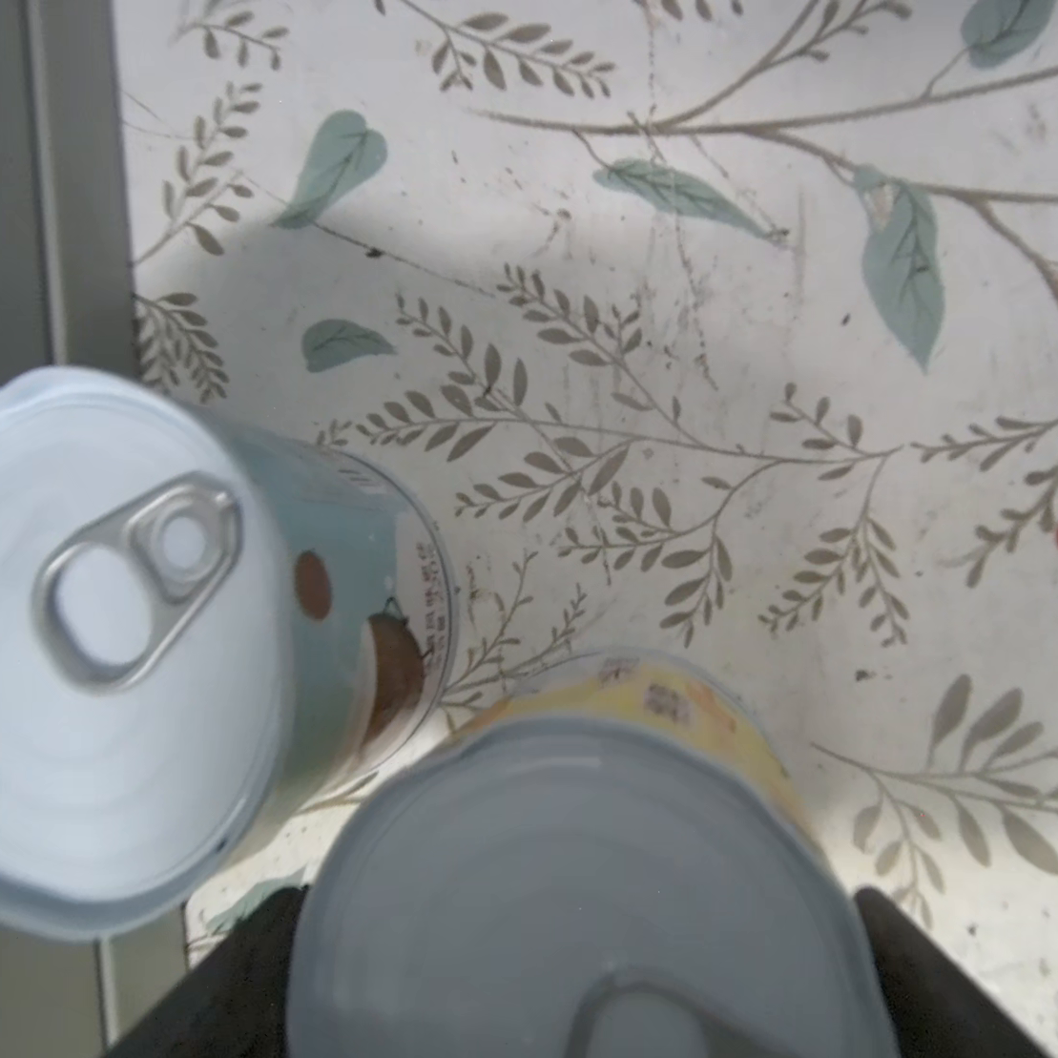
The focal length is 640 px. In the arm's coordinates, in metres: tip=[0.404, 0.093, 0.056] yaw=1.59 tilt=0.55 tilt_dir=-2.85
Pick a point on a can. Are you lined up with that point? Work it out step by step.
Can: at (584, 960)
Spot straight below the gripper: (572, 924)
Offset right in the picture ~ 0.005 m
Offset up in the picture ~ 0.007 m, after correcting for the viewing angle (in raw pixels, the point is below the landing spot)
Picture right, in the arm's axes = (cos(yaw), sin(yaw)) = (cos(1.59), sin(1.59)) = (-0.019, 1.000)
Picture up, in the arm's axes = (-sin(yaw), cos(yaw)) = (-1.000, -0.019)
Move = offset right * picture right + offset up * picture up = 0.005 * (-0.019, 1.000) + 0.007 * (-1.000, -0.019) = (-0.007, 0.005) m
New position = tip + move = (0.404, 0.093) + (-0.007, 0.005) = (0.397, 0.098) m
Length of the move = sqrt((-0.007)**2 + 0.005**2) = 0.009 m
Lined up (within 0.02 m)? 0.009 < 0.02, so yes
